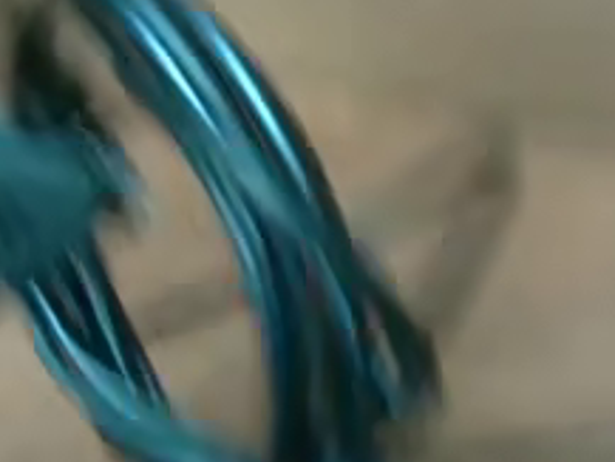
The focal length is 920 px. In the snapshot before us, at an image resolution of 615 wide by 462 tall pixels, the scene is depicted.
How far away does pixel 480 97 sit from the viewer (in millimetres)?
532

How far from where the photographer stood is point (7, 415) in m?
0.61

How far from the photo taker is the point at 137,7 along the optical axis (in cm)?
13.5

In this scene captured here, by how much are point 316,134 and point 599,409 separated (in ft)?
0.91

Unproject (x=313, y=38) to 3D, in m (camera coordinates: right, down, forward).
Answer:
(0.004, -0.122, 0.598)

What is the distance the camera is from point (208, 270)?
58.6 cm

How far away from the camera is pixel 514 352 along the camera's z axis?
1.450 feet

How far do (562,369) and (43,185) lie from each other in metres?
0.31

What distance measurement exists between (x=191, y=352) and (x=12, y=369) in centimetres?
15.3

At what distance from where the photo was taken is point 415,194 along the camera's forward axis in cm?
53.3

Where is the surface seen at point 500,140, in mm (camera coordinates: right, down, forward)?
(110, -51, 523)

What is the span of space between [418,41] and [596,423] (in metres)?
0.24

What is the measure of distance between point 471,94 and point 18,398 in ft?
1.15

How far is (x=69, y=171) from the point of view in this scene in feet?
0.57

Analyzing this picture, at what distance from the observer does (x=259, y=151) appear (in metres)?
0.13

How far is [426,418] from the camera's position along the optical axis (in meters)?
0.45

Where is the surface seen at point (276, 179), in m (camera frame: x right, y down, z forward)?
(-0.004, -0.007, 0.131)
